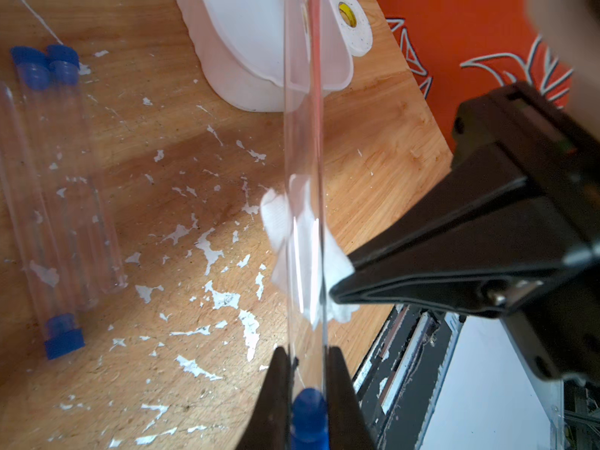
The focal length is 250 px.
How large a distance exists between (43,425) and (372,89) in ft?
1.609

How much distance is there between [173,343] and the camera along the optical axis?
0.619 ft

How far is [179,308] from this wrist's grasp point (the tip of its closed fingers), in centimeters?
13.7

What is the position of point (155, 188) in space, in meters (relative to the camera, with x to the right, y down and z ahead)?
(-0.113, -0.027, 0.203)

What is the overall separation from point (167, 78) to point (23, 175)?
0.407ft

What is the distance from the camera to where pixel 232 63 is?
0.667ft

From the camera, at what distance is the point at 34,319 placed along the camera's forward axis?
0.155 meters

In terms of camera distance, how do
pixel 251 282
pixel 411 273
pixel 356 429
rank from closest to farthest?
pixel 356 429 → pixel 411 273 → pixel 251 282

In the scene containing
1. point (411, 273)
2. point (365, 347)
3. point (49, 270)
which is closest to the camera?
point (411, 273)

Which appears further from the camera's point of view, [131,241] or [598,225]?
[131,241]

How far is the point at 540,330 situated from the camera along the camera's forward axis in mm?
101

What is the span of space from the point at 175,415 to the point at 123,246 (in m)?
0.115

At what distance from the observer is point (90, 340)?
0.166 m

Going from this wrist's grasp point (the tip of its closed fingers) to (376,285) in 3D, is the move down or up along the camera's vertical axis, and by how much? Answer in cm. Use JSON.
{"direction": "up", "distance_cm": 2.3}

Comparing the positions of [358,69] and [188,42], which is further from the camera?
[358,69]

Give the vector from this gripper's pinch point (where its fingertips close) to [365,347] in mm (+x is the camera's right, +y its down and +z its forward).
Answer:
(71, 82, 190)

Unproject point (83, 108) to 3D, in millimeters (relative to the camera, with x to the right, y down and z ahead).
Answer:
(-156, -79, 188)

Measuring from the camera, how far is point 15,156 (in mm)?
164

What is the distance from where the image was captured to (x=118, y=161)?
0.636ft

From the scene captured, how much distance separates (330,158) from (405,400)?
293 millimetres

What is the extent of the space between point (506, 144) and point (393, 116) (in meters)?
0.385

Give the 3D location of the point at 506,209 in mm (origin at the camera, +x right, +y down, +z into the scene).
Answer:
(71, -5, 82)

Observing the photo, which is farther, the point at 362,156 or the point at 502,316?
the point at 362,156

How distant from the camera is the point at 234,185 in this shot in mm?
240

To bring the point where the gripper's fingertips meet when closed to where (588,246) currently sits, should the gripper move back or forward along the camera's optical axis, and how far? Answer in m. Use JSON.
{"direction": "back", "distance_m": 0.027}

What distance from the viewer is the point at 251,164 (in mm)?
256

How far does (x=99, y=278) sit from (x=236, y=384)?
12.3cm
